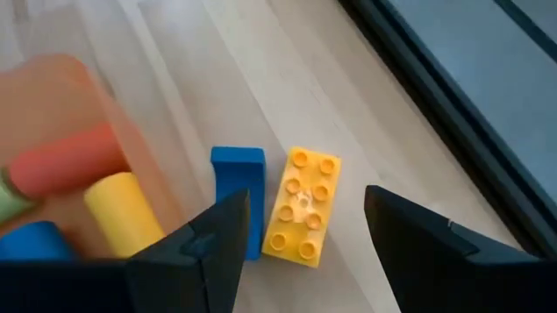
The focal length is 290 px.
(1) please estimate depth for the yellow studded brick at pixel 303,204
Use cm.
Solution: Looks like 16.6 centimeters.
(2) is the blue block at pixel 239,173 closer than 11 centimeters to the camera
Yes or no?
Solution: no
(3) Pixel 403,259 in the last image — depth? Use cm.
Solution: Roughly 8.0 centimeters from the viewpoint.
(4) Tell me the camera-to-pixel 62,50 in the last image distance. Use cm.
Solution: I'd estimate 22.6 centimeters.
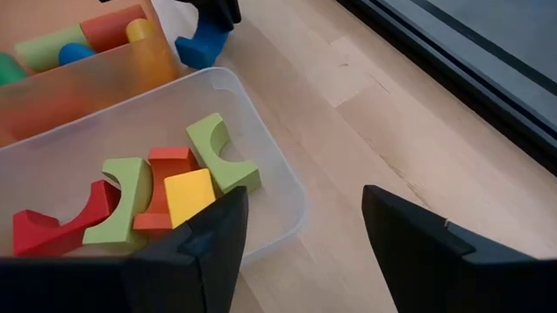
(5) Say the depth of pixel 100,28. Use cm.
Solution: I'd estimate 28.1 centimeters.
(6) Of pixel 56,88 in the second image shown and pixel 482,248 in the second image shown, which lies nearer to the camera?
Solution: Pixel 482,248 in the second image shown, I think.
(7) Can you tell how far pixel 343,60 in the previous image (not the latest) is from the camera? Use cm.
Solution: 22.2 centimeters from the camera.
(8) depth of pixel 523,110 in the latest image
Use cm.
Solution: About 23.7 centimeters from the camera.
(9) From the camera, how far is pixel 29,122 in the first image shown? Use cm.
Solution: The depth is 19.2 centimeters.
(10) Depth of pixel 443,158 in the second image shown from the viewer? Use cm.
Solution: I'd say 23.7 centimeters.
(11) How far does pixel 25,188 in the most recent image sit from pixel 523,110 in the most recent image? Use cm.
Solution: That's roughly 39.8 centimeters.
